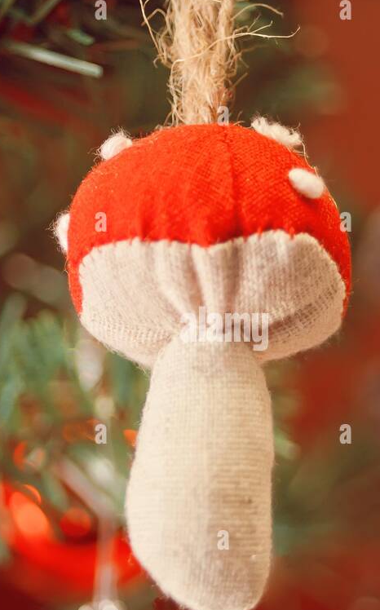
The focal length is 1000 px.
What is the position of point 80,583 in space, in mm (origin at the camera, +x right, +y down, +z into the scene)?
(-50, 128, 454)

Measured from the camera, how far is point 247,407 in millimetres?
223

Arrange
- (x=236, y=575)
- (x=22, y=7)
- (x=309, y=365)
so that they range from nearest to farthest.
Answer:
1. (x=236, y=575)
2. (x=22, y=7)
3. (x=309, y=365)

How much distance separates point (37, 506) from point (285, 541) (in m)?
0.11

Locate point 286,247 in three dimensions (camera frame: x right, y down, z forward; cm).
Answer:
(2, -1, 22)

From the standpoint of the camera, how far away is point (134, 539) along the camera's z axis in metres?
0.22

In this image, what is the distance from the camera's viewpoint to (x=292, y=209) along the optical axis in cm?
22

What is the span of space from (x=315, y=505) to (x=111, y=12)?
0.22m

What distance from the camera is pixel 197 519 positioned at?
21cm

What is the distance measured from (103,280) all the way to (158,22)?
0.21m

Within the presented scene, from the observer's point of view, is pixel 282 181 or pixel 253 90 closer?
pixel 282 181

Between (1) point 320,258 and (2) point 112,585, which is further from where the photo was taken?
(2) point 112,585

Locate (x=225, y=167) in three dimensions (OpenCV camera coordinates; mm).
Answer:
(8, -30, 219)

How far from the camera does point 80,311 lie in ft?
0.79

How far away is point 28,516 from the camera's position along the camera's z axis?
41 cm

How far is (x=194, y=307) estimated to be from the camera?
0.73ft

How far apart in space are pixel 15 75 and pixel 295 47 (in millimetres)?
178

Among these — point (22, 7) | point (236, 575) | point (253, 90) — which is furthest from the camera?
point (253, 90)

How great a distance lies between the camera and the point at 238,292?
0.22m

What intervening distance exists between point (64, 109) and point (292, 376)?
255mm

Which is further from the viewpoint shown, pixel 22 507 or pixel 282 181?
pixel 22 507

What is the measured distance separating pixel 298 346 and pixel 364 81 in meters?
0.60

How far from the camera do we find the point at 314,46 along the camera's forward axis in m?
0.68
